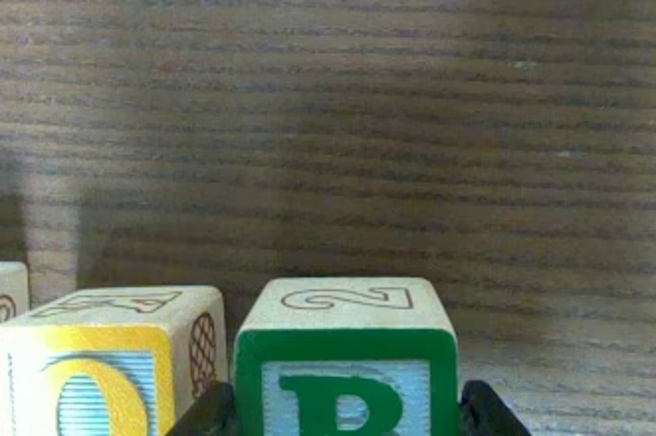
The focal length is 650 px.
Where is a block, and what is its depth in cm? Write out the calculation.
Pixel: (345, 345)
Edge pixels: (238, 406), (456, 406)
Apparent span = 456 − 238 = 218 px
Physical span ≈ 2.8 cm
Distance = focal length × physical span / apparent span = 650 × 2.8 / 218 = 8.3 cm
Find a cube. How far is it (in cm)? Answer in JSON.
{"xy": [100, 365], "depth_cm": 9.4}
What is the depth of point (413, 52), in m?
0.12
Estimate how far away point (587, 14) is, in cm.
11.4
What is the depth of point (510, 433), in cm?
7.6
